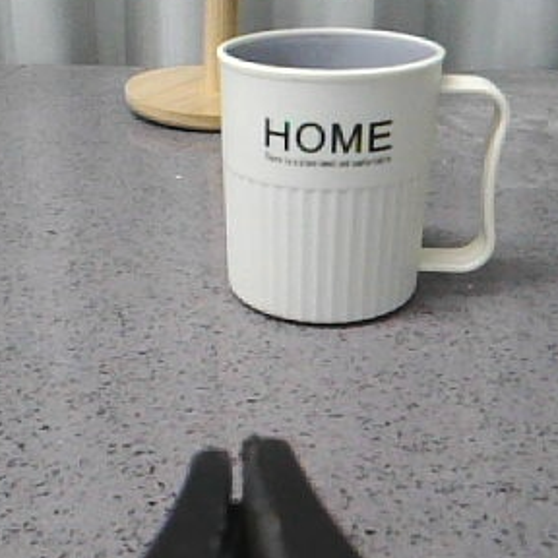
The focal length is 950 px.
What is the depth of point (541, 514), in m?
0.248
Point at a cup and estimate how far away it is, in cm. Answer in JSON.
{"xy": [334, 173], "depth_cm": 31.9}
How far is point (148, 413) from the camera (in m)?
0.293
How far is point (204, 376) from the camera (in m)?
0.313
